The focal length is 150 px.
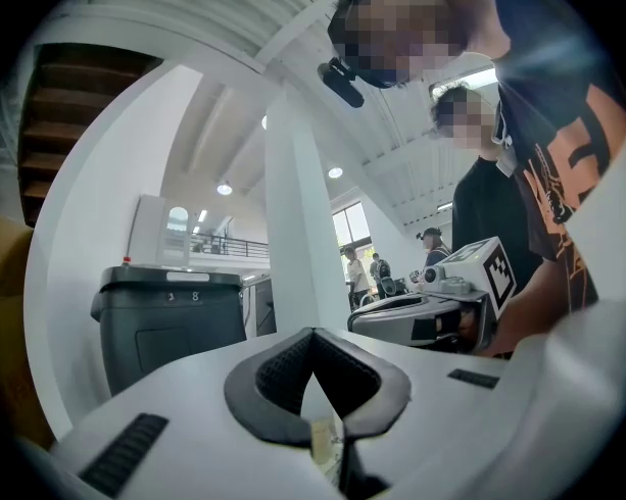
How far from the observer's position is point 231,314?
514 mm

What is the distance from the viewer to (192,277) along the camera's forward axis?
38.5 cm

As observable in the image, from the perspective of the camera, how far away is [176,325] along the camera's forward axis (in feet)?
1.108

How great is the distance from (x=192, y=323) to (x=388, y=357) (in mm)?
555

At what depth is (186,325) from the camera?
36.4 cm

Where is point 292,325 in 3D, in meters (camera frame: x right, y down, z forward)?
(-0.072, 0.268, 0.513)

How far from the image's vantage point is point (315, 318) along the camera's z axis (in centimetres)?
45.7

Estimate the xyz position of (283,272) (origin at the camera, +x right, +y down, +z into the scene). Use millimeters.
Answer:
(-114, 89, 584)

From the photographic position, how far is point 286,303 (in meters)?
0.548

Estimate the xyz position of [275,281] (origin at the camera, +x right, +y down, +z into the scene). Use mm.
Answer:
(-155, 128, 613)

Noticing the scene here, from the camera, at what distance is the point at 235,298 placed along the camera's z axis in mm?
550

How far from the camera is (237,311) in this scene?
54.5 cm

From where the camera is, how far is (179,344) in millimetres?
324
